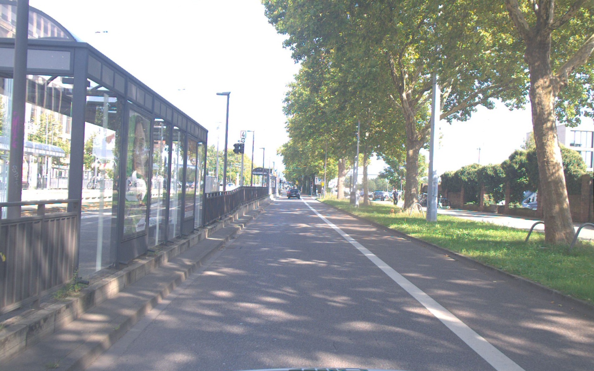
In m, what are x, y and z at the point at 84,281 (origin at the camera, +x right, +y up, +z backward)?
(-2.39, -1.04, -5.50)

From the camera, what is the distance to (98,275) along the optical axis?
6036mm

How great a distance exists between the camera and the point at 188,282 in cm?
762

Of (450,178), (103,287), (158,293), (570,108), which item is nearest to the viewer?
(103,287)

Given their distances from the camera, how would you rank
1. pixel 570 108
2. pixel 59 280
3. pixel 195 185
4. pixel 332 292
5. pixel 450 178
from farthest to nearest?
pixel 450 178, pixel 570 108, pixel 195 185, pixel 332 292, pixel 59 280

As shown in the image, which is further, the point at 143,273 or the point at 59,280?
the point at 143,273

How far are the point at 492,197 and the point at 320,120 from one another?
55.2ft

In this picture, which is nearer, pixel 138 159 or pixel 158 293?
pixel 158 293

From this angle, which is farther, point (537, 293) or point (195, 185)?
point (195, 185)

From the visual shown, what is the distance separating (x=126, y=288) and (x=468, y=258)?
23.8 feet

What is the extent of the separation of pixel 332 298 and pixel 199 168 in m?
6.97

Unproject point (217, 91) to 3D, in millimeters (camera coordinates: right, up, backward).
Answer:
(-3313, 3376, -19519)

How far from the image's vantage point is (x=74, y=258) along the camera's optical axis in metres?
5.27

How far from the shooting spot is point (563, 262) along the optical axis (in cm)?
951

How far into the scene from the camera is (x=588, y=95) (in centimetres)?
2761

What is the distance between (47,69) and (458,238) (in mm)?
10919

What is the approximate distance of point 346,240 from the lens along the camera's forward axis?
14235 millimetres

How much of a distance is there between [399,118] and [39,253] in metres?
31.4

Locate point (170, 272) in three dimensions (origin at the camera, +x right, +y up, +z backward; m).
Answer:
(-2.03, -1.33, -7.74)

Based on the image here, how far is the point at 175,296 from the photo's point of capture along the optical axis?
6567mm

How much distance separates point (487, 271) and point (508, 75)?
1915cm

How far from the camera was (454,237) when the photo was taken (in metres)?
13.5

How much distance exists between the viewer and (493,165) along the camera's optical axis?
40.1m
